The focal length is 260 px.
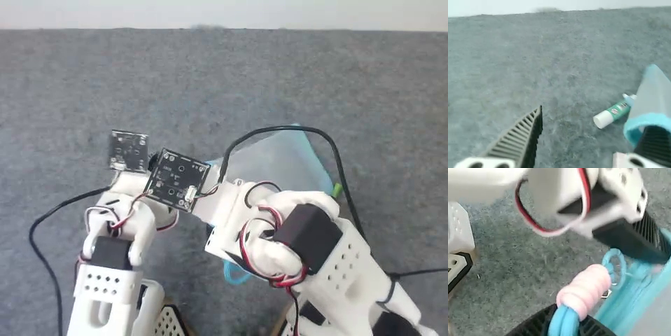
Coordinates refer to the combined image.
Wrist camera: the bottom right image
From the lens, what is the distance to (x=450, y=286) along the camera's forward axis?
280 mm

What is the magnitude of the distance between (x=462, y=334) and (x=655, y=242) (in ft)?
0.74

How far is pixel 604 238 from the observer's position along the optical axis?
13.9cm

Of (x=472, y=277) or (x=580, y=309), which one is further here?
(x=472, y=277)

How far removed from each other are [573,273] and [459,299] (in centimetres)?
12.5

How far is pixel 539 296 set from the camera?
0.29m

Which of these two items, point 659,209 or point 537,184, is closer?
point 537,184

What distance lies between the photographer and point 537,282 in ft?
0.95

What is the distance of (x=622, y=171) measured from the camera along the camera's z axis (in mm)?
118

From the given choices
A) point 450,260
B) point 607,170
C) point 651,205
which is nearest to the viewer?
point 607,170

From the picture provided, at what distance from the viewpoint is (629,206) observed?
0.12 metres

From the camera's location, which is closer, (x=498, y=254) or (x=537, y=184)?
(x=537, y=184)

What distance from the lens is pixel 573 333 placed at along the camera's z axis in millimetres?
114

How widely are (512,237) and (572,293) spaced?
0.19 meters

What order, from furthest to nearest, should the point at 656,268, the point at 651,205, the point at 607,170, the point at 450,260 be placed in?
the point at 651,205, the point at 450,260, the point at 656,268, the point at 607,170

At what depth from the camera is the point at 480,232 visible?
291 millimetres

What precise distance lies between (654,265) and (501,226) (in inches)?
7.38

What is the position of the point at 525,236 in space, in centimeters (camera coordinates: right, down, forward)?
(-3.7, -1.7, 29.5)

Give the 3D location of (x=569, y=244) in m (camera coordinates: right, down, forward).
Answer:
(0.012, -0.009, 0.297)

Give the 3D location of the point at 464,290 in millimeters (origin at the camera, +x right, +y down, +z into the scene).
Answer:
(-100, 41, 284)

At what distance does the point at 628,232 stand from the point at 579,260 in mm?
166

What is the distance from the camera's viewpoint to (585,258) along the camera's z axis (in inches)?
11.68

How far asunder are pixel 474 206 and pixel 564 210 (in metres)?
0.19
